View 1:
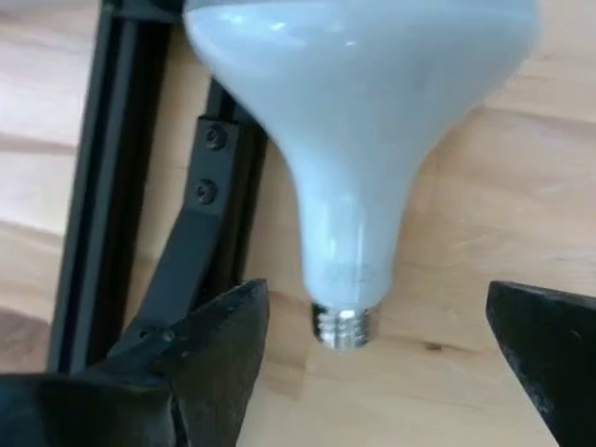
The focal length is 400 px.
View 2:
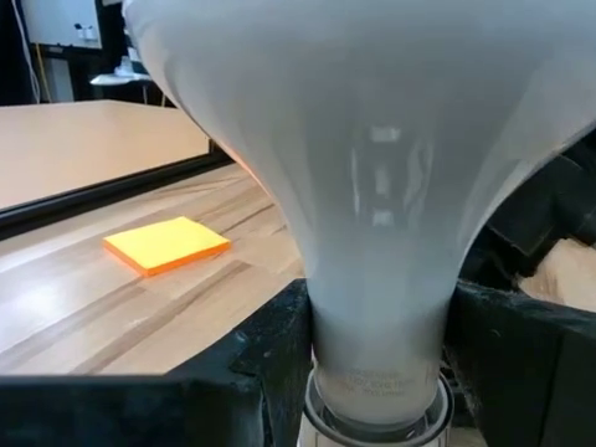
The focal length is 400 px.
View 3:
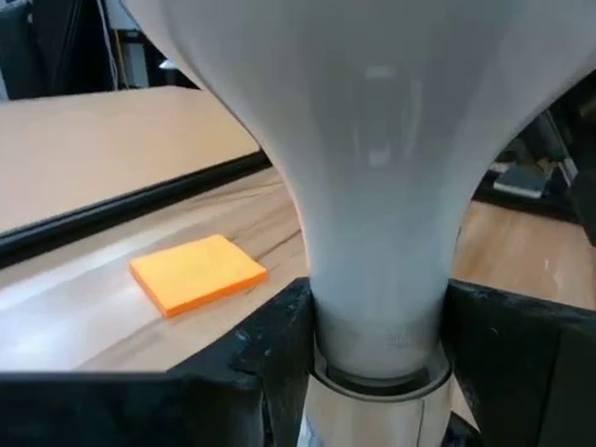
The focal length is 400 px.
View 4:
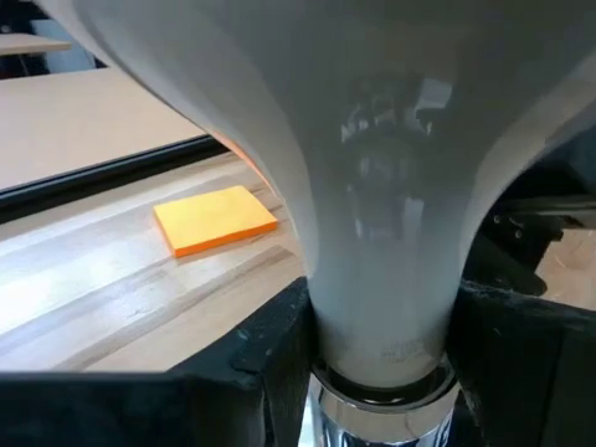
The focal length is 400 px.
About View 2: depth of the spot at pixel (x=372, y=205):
6.6 cm
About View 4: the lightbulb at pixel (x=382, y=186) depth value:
6.2 cm
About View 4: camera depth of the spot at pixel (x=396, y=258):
7.0 cm
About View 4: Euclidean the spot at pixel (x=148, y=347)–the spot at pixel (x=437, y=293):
17.9 cm
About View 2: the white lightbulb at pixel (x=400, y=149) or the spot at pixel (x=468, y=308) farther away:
The spot at pixel (x=468, y=308)
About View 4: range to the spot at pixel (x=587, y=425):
5.1 cm
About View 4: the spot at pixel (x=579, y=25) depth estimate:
4.2 cm
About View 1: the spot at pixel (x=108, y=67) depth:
14.9 cm
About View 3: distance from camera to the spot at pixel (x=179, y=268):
34.6 cm
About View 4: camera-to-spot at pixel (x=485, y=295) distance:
8.4 cm
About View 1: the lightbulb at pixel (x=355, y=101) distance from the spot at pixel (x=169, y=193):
9.9 cm
